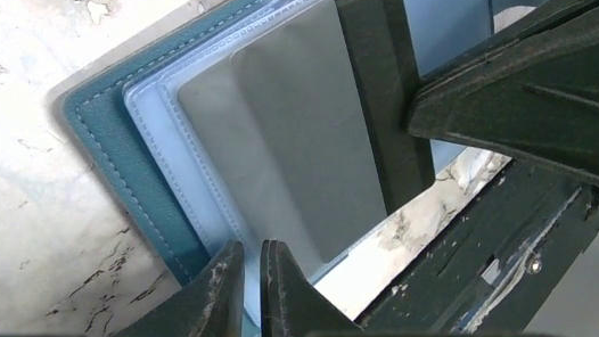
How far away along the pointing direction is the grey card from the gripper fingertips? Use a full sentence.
Ignoring sideways offset, the grey card is ahead of the fingertips along the approach axis by 0.026 m.
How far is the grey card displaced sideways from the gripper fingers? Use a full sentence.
Measured sideways from the fingers, the position of the grey card is 0.006 m right.
